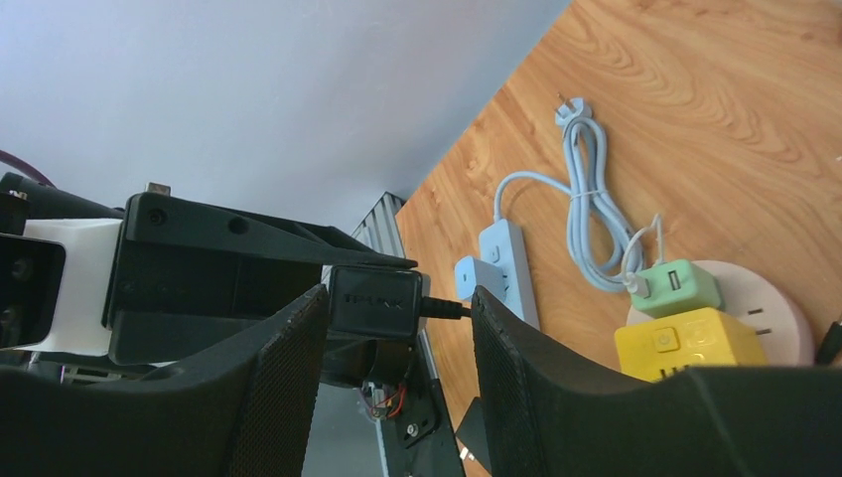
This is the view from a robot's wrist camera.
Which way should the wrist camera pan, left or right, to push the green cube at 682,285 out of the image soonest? left
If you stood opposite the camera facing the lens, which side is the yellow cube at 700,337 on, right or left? left
